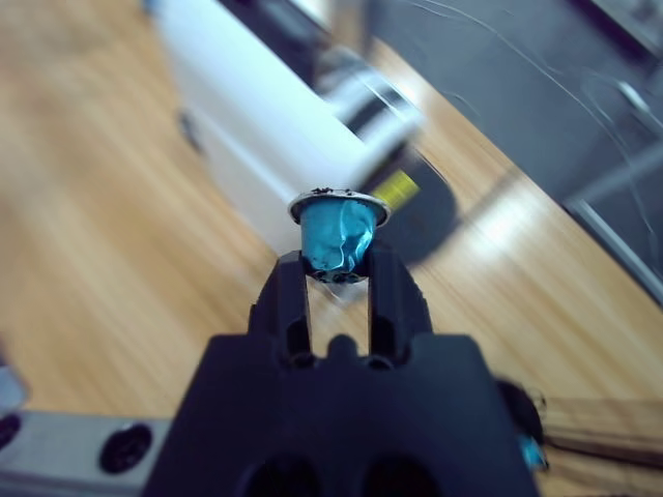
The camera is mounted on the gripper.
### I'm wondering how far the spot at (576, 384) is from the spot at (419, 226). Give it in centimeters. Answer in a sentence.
It's about 37.0cm.

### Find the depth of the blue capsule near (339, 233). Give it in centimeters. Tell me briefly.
10.4cm or so.

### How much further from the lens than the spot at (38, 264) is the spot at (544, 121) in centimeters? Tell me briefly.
Around 150.9cm deeper.

